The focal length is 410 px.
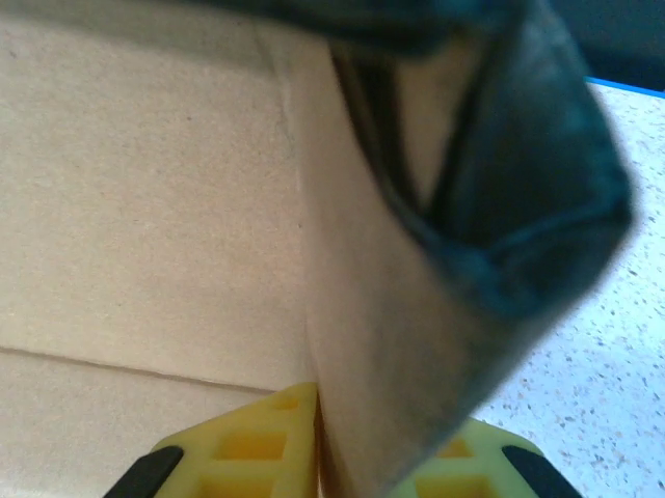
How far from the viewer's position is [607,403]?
205 millimetres

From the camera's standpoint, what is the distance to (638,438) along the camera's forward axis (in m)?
0.200

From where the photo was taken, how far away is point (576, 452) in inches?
7.63

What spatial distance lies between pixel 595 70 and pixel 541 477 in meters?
0.374

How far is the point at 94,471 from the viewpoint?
0.538ft

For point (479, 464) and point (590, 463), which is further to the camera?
point (590, 463)

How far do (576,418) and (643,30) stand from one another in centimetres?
28.3

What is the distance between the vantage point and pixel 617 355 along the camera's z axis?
0.217 m

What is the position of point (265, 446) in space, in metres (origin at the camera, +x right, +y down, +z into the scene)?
(-0.012, 0.034, 0.070)

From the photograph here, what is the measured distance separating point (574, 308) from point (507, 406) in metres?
0.072

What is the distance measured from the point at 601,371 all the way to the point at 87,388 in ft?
0.815

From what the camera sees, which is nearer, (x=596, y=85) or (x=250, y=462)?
(x=250, y=462)

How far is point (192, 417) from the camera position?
0.570ft

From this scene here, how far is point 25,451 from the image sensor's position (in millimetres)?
166

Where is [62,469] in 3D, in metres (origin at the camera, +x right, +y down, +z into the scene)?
(-0.110, 0.088, 0.163)

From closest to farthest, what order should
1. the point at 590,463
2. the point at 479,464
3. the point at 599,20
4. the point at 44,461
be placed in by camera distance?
the point at 479,464 < the point at 44,461 < the point at 590,463 < the point at 599,20

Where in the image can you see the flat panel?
(157,206)

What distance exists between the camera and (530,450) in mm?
62
